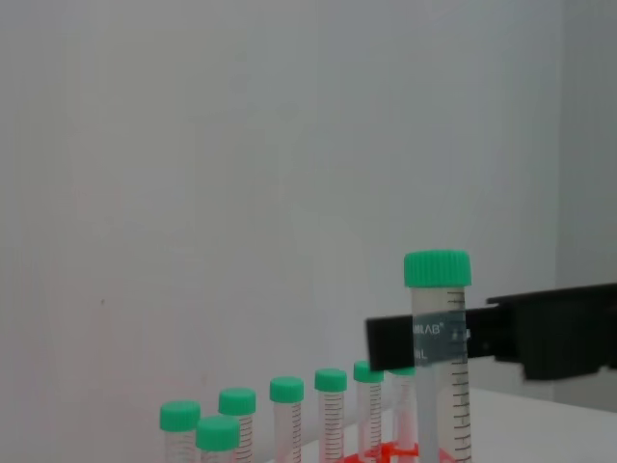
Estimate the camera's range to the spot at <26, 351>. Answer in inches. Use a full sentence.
Along the camera's viewing axis, the spot at <26, 351> is 15.4 in out.

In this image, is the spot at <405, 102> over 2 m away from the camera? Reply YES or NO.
NO.

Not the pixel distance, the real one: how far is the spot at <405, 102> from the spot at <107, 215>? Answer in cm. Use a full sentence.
The straight-line distance between the spot at <405, 102> and the spot at <107, 215> is 41.4 cm.

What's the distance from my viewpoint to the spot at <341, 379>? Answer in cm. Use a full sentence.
The spot at <341, 379> has a depth from the camera of 40.2 cm.

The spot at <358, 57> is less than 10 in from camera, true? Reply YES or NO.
NO.

